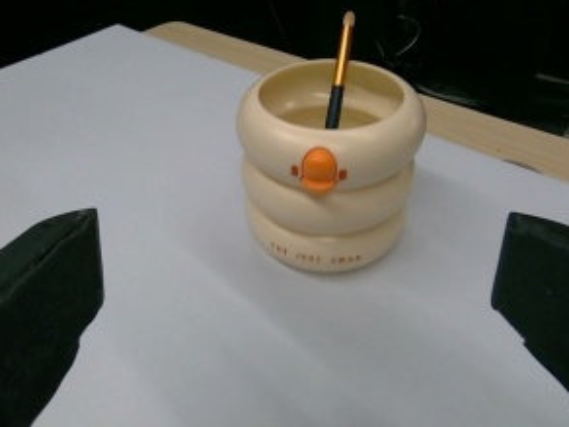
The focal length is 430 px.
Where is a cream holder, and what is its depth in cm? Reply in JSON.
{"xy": [328, 178], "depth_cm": 20.0}
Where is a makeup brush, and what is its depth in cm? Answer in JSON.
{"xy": [336, 92], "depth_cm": 24.0}
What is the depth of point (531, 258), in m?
0.079
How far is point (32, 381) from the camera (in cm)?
6.5
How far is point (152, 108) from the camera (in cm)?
42.8
